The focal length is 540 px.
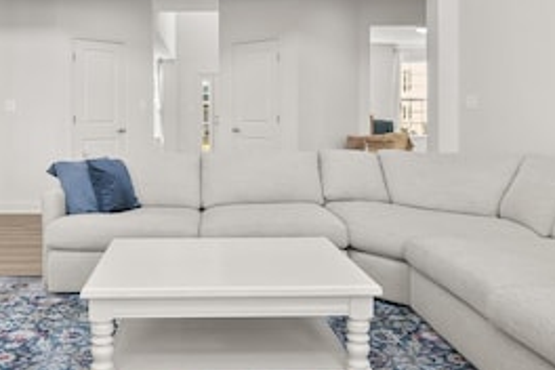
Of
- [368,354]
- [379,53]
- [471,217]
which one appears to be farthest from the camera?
[379,53]

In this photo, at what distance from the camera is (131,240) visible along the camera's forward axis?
301cm

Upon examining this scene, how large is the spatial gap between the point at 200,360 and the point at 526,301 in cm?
127

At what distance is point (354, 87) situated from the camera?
7.24 metres

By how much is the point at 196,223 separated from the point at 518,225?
77.4 inches

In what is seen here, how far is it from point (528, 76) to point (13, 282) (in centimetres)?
405

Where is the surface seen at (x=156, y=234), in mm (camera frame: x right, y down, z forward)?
(-775, 293, 3391)

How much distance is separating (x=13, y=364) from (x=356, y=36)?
589cm

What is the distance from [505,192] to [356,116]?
11.5 feet

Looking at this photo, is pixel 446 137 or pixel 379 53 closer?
pixel 446 137

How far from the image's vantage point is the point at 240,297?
2.24 meters

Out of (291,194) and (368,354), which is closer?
(368,354)

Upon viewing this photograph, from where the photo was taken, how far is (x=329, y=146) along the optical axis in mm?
7106

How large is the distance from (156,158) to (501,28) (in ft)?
9.90

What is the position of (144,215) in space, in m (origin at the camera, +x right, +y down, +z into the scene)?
(-0.90, 0.19, 3.54)

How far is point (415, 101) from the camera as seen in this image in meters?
13.1

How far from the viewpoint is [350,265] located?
2.63 m

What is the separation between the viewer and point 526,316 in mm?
2185

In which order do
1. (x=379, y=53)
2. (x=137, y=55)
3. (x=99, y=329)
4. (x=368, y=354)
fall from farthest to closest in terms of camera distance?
(x=379, y=53) → (x=137, y=55) → (x=368, y=354) → (x=99, y=329)

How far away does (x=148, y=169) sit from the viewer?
13.3ft

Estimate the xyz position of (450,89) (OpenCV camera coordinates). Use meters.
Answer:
(1.59, -0.94, 5.35)

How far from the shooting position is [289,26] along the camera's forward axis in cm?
684

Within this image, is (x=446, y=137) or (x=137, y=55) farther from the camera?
(x=137, y=55)
